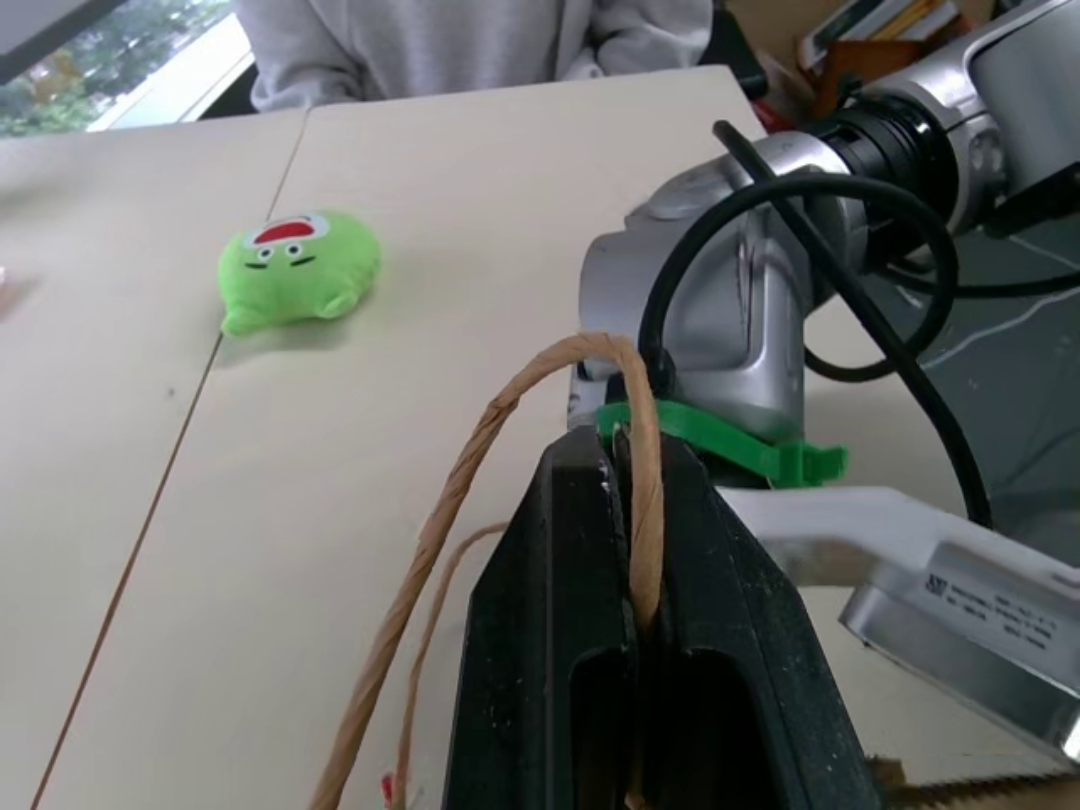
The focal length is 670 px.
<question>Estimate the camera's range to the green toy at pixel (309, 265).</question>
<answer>Around 37.6 cm.</answer>
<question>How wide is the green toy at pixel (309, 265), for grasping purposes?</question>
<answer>My estimate is 6.2 cm.</answer>
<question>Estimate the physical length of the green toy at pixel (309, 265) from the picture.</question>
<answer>Around 9.3 cm, longest side.</answer>
